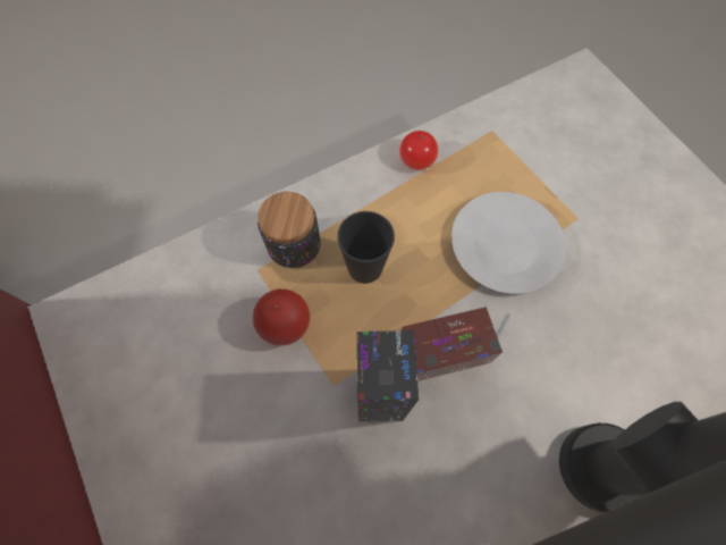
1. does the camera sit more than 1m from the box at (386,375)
No
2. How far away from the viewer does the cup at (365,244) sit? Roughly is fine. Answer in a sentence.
Along the camera's viewing axis, the cup at (365,244) is 0.8m out.
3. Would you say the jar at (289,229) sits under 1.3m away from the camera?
Yes
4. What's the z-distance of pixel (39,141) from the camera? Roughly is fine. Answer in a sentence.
From the lens, pixel (39,141) is about 1.8m away.
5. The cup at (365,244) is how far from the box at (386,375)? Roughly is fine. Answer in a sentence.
The real-world distance between the box at (386,375) and the cup at (365,244) is approximately 0.3m.
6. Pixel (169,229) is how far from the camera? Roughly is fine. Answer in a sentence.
The depth at pixel (169,229) is 1.7m.
